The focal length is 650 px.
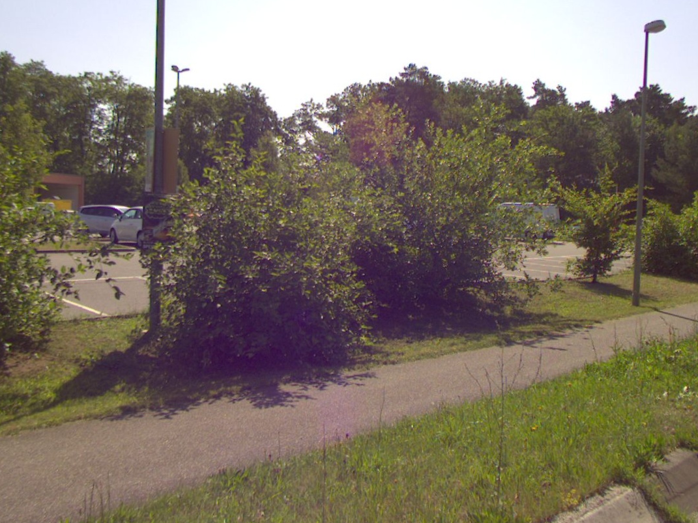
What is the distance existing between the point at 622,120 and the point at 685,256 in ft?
185

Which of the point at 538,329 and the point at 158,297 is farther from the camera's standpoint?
the point at 538,329

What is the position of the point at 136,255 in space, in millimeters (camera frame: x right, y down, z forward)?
(-2420, -66, 7224)

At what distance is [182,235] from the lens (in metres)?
7.52

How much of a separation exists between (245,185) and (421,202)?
5.79 meters

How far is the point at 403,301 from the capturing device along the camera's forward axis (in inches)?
510

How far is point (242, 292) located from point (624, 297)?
12203mm

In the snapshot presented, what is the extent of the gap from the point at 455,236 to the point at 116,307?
6.47 meters

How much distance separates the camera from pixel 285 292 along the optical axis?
7.82 meters

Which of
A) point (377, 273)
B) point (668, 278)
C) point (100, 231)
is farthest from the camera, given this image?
point (668, 278)

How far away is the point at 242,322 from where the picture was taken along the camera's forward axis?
7.83 meters

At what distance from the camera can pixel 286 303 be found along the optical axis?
26.5ft

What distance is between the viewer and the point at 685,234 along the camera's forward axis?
23514 millimetres

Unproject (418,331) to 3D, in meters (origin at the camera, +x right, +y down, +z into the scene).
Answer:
(1.14, 1.10, 10.86)

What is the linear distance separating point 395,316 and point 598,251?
974cm

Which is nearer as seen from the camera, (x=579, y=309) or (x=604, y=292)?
(x=579, y=309)

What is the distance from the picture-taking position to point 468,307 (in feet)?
43.8

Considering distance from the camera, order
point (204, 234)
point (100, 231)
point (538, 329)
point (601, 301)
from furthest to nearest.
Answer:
1. point (601, 301)
2. point (538, 329)
3. point (204, 234)
4. point (100, 231)

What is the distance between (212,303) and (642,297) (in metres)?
12.4

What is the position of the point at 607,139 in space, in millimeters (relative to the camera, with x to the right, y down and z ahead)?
(27741, -12782, 71230)

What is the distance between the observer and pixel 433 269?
12.4m

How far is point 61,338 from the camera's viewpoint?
323 inches

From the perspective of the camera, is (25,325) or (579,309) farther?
(579,309)
